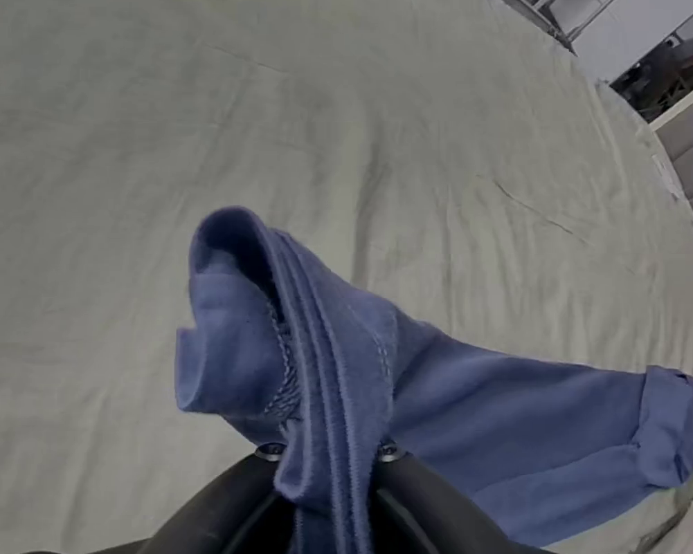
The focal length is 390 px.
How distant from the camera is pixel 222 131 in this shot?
0.26 metres

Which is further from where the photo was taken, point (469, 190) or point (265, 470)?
point (469, 190)

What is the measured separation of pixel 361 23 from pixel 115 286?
403mm

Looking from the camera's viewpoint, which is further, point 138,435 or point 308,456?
point 138,435

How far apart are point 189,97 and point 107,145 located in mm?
75

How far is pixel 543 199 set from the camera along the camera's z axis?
434 millimetres

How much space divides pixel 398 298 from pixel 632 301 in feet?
1.39

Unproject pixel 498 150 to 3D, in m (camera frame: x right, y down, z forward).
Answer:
(0.179, -0.146, 0.425)

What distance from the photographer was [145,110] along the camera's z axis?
0.24 m

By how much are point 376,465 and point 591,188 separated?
610 millimetres

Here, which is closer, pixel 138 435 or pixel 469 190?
pixel 138 435

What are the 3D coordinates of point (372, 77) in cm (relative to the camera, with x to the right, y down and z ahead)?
(2.7, -20.1, 36.6)

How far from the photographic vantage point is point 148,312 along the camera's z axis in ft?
0.64

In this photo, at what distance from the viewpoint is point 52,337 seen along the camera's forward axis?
0.17m

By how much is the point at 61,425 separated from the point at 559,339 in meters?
0.40

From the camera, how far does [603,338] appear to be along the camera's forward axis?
393mm

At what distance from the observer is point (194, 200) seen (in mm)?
232

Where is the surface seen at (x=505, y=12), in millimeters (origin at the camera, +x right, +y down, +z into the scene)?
(391, -630, 759)

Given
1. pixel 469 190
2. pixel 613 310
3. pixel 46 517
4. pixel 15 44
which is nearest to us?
pixel 46 517

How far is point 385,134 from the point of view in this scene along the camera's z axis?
0.34 m

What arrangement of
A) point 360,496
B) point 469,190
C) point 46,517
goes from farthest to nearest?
point 469,190 → point 46,517 → point 360,496

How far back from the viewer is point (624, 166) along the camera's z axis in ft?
2.27

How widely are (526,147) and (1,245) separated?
0.55 meters
